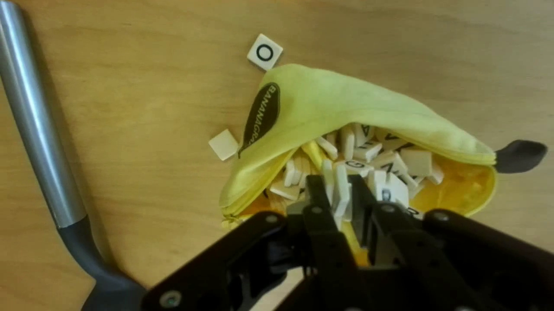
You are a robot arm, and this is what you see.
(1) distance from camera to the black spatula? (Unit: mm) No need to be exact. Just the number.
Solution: 281
